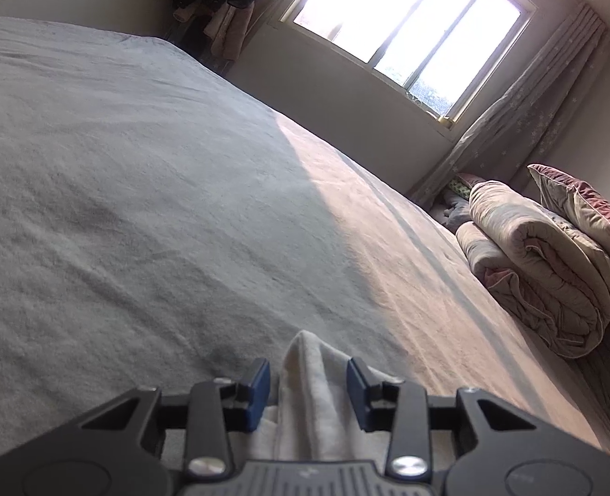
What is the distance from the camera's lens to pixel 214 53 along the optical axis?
1908mm

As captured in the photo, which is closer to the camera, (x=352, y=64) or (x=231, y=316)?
(x=231, y=316)

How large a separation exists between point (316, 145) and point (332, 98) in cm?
133.2

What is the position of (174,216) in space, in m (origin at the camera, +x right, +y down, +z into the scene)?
(-0.093, -0.024, 0.236)

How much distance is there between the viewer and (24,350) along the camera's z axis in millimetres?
95

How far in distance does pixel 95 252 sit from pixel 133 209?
0.190ft

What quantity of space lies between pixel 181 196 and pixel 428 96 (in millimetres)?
2378

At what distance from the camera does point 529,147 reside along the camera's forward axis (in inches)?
75.86

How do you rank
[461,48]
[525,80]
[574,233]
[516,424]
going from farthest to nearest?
1. [461,48]
2. [525,80]
3. [574,233]
4. [516,424]

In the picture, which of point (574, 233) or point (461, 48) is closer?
point (574, 233)

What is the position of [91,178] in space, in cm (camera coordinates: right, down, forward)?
(-15.1, -5.3, 21.0)

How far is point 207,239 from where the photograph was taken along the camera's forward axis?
23.7cm

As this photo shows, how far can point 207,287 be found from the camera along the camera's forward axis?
19.4 centimetres

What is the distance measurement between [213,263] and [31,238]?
11.6cm

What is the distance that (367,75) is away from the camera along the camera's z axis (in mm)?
2064

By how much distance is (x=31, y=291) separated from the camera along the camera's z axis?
11.6cm

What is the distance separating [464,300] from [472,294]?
9.6 centimetres

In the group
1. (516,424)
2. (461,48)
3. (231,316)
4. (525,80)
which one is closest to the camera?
(516,424)

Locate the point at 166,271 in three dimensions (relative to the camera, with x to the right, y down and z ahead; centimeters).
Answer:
(-7.8, 1.2, 18.5)

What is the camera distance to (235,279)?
8.60 inches

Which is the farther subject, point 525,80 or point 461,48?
point 461,48

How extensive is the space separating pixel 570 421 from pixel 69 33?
1397 mm

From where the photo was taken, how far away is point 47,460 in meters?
0.047
